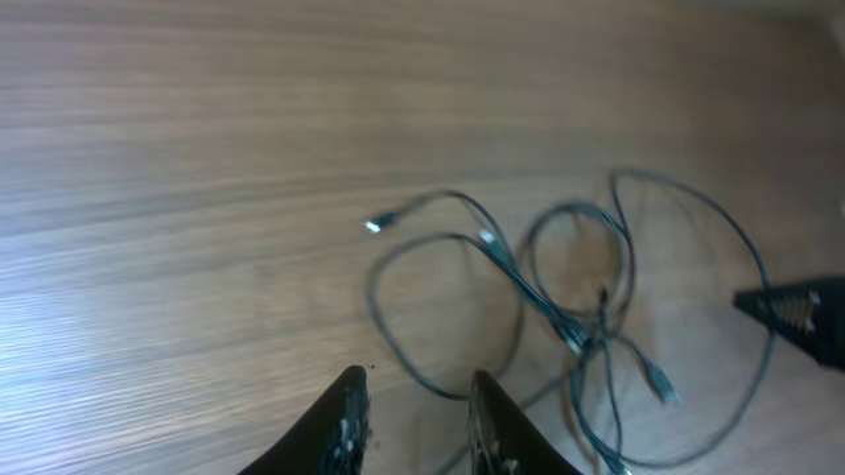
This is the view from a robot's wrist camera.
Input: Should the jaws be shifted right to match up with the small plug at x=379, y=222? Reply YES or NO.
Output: NO.
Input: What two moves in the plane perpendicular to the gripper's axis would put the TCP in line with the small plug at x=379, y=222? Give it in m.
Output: Go 0.034 meters to the left and 0.066 meters down.
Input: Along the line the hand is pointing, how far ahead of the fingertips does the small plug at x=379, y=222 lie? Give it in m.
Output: The small plug at x=379, y=222: 0.240 meters.
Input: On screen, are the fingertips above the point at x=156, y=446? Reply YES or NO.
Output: YES.
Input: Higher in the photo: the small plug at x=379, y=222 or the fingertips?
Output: In the photo, the small plug at x=379, y=222 appears higher than the fingertips.
